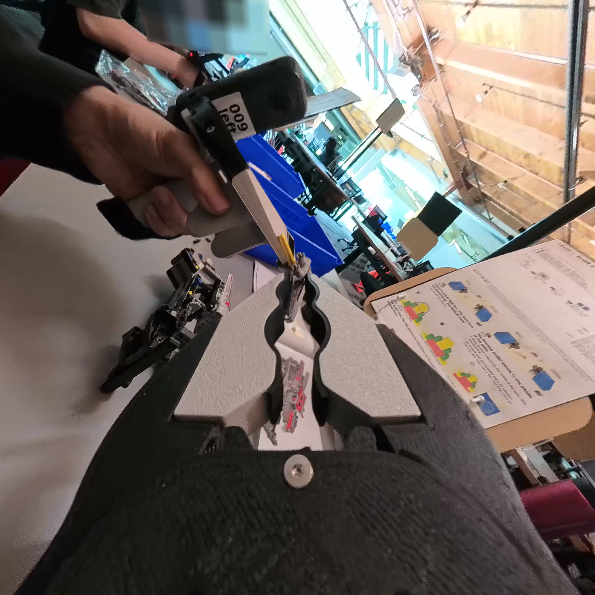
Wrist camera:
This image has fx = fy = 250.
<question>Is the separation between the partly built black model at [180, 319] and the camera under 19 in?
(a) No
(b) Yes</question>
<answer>b</answer>
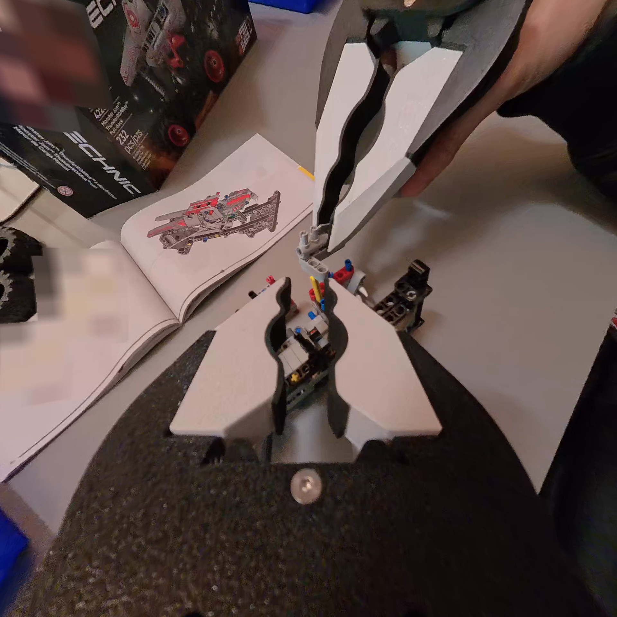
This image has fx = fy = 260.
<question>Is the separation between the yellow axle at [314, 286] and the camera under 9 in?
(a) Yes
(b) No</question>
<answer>a</answer>
